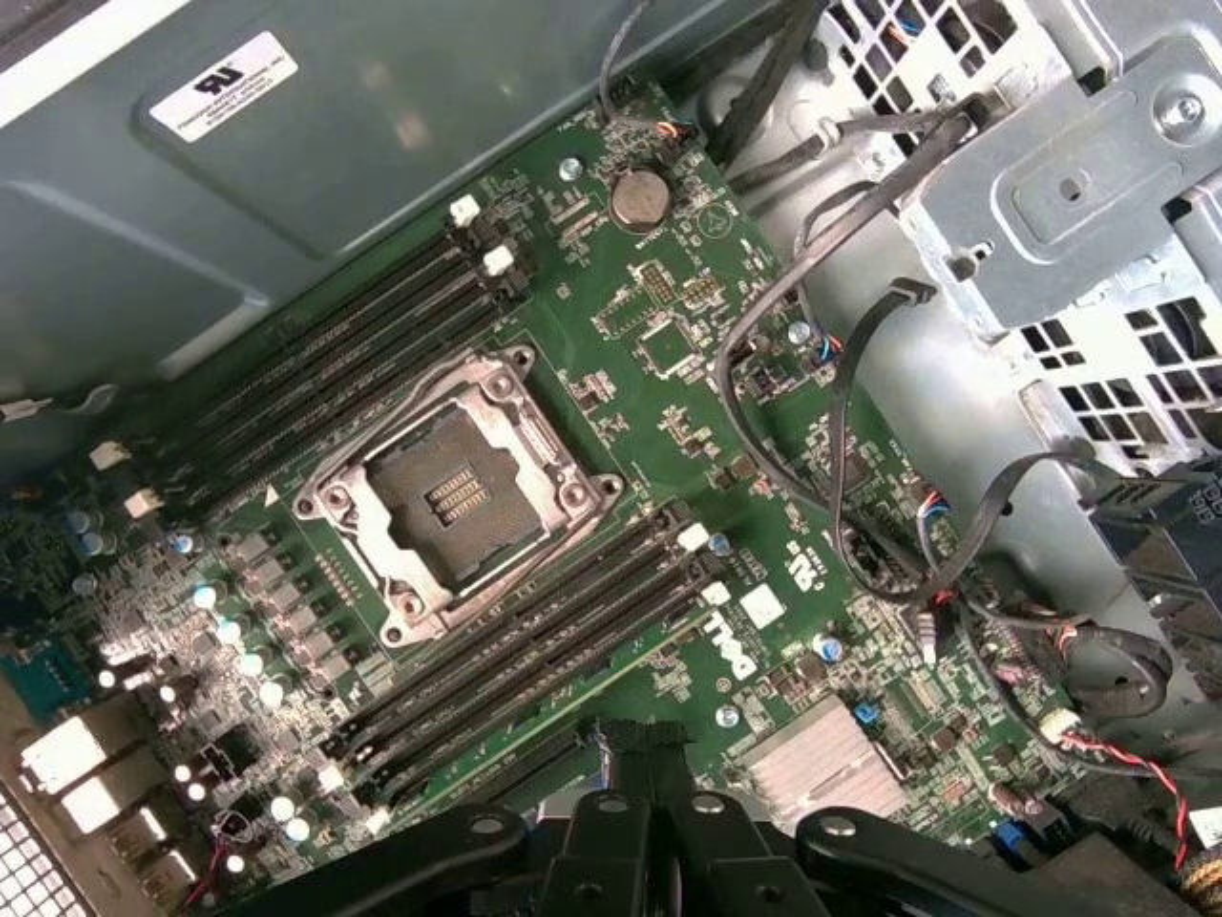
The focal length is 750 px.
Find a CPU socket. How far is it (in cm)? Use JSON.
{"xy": [453, 493], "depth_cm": 27.0}
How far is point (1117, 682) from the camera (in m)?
0.28
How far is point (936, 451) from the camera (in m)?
0.29
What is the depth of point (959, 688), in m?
0.28
